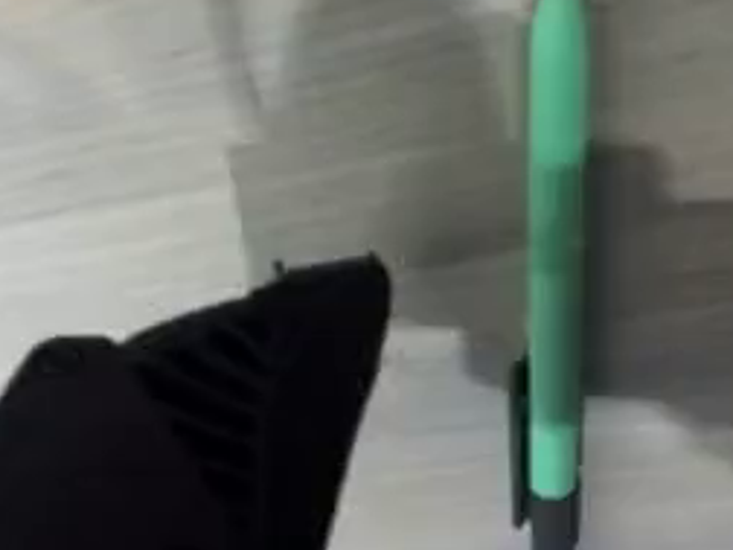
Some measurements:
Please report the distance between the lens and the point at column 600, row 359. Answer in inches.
8.5 inches
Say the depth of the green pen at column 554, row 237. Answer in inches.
7.6 inches
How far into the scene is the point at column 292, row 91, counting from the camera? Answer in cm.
19.9 centimeters
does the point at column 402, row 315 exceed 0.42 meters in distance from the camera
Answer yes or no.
no
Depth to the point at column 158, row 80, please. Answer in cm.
20.6 centimeters
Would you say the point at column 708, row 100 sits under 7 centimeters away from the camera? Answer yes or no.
no
